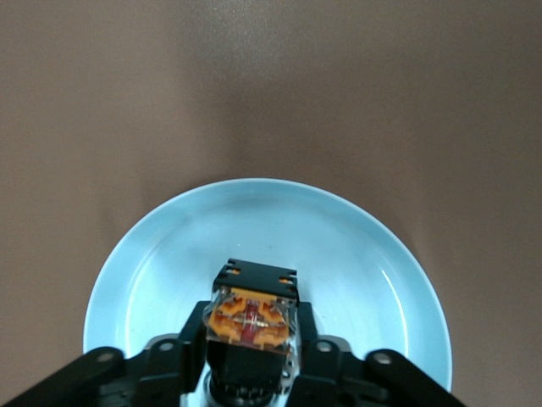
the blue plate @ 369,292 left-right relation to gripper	right
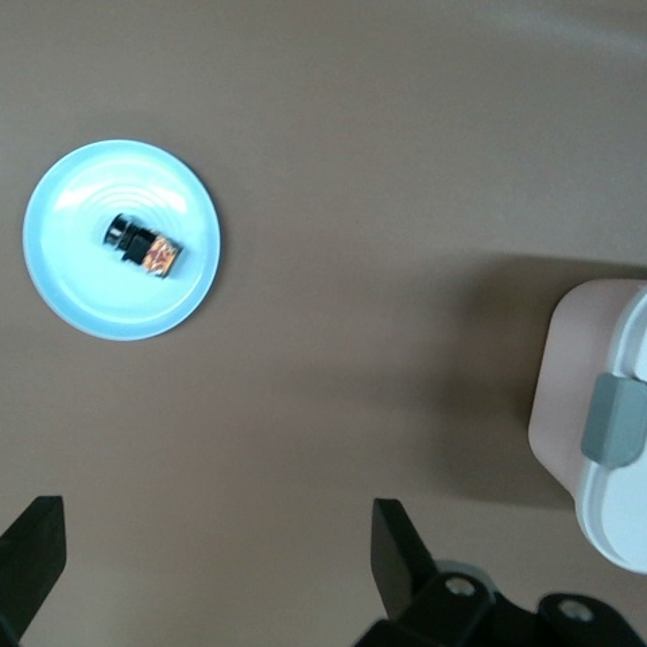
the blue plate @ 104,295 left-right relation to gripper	left
